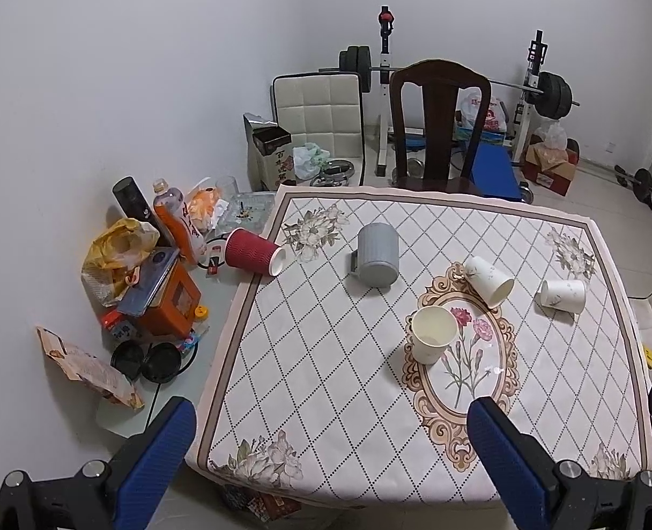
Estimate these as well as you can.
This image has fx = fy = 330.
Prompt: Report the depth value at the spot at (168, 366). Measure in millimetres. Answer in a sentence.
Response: The camera is 568 mm from the spot at (168, 366).

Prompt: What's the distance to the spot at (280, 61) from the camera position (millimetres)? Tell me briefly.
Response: About 1453 mm from the camera.

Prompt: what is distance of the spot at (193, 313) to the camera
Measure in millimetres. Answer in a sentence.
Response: The camera is 646 mm from the spot at (193, 313).

